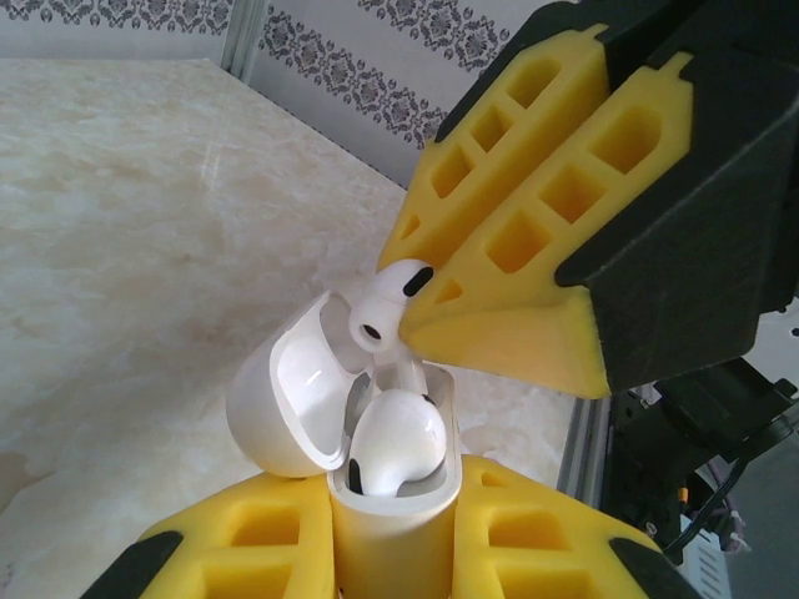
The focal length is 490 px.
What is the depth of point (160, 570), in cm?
5.5
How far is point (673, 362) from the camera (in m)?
0.090
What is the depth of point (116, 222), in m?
0.409
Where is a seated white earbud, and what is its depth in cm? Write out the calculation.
Pixel: (397, 448)
Endpoints: (397, 389), (397, 491)
Apparent span = 491 - 389 = 102 px
Physical span: about 1.5 cm
Distance from the camera = focal length * physical span / apparent span = 490 * 1.5 / 102 = 7.2 cm
